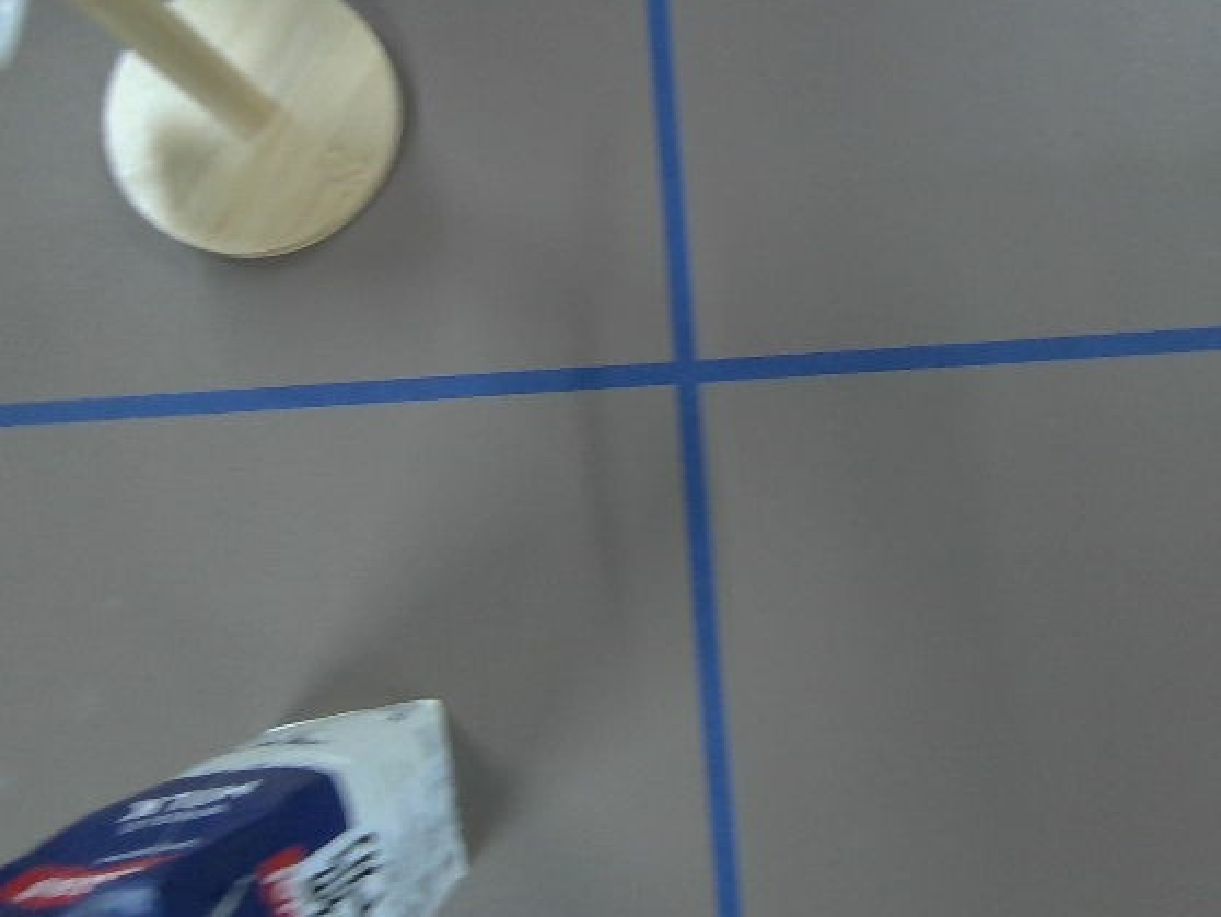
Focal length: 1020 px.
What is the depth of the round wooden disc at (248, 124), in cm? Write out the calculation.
Physical size ~ 12.8 cm
Endpoints: (156, 225), (354, 11)
Size in the image = sqrt((354 - 156)**2 + (225 - 11)**2) = 292 px
Depth = focal length * physical size / size in the image = 1020 * 12.8 / 292 = 44.7 cm
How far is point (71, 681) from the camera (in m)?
0.43
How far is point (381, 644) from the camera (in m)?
0.43
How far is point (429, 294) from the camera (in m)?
0.44
